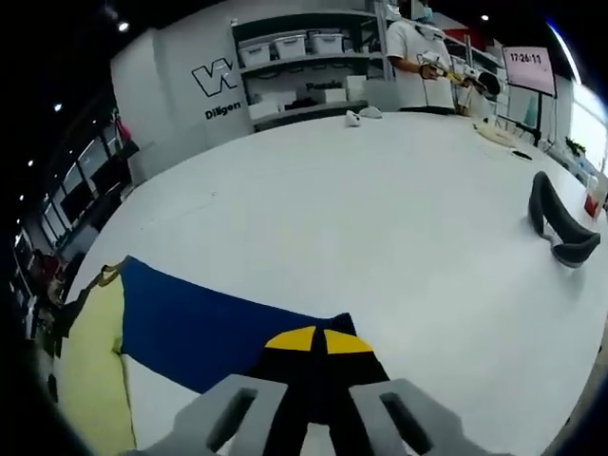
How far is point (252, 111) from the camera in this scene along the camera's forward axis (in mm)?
1549

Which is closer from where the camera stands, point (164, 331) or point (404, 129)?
point (164, 331)

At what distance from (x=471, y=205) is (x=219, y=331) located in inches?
14.84

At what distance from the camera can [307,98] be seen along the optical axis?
66.40 inches

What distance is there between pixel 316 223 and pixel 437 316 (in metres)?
0.184

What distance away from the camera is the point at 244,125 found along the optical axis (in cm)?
210.7

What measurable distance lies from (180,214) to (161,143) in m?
2.270

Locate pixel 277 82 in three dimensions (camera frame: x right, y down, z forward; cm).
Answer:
(-45.1, -188.2, 184.8)

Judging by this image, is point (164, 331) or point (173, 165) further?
point (173, 165)

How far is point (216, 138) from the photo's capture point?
2087 mm

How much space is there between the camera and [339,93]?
171.1 cm

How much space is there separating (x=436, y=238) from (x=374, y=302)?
11.6 cm

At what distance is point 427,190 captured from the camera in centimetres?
28.7

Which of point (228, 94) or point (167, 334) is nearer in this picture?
point (167, 334)

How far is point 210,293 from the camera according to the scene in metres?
0.201

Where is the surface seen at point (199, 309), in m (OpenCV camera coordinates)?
(-0.129, 0.079, 0.186)

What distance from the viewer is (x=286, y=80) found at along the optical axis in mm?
1860
